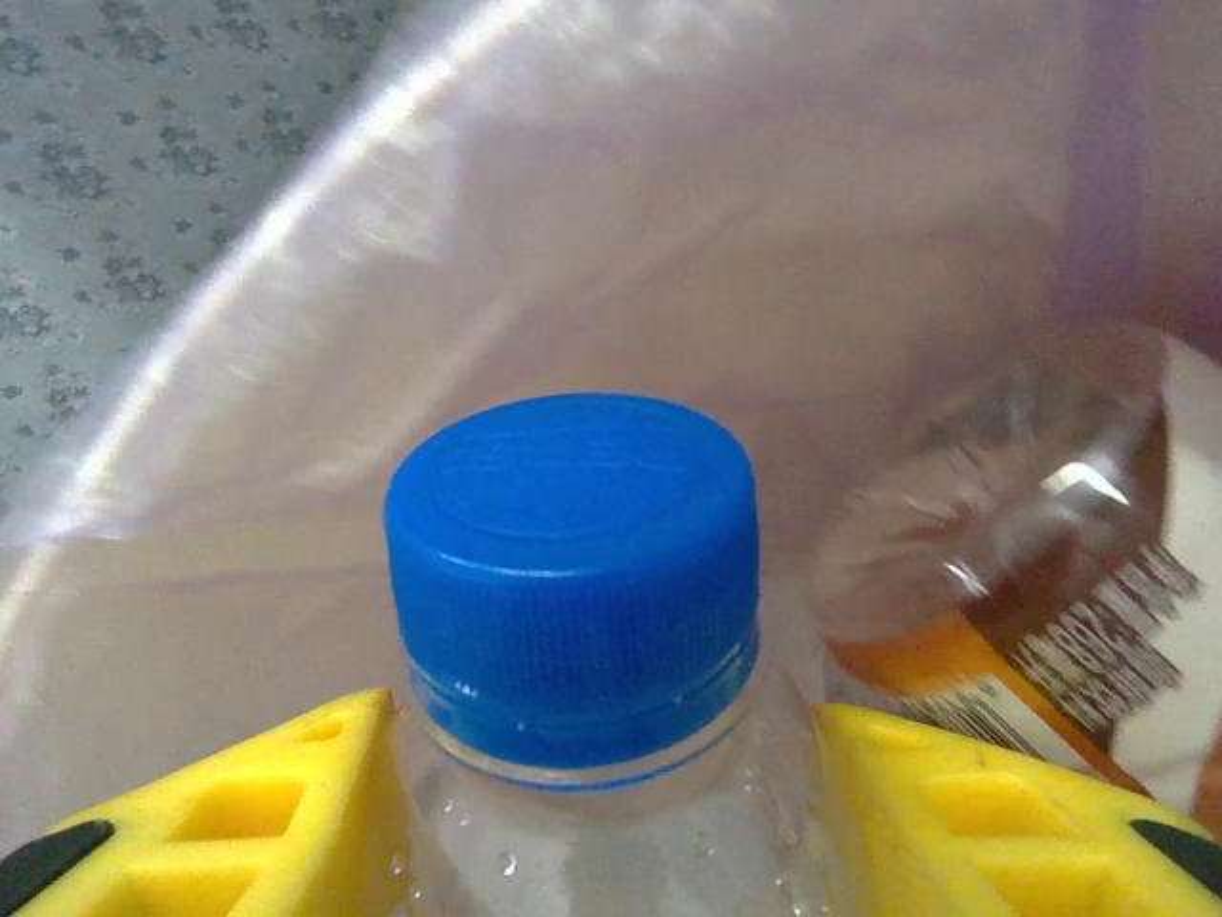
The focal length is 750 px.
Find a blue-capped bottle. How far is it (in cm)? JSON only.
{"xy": [608, 740], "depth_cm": 6.4}
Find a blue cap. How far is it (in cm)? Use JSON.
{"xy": [575, 533], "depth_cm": 6.4}
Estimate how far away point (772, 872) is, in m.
0.070
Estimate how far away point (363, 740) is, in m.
0.078
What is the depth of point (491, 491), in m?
0.069
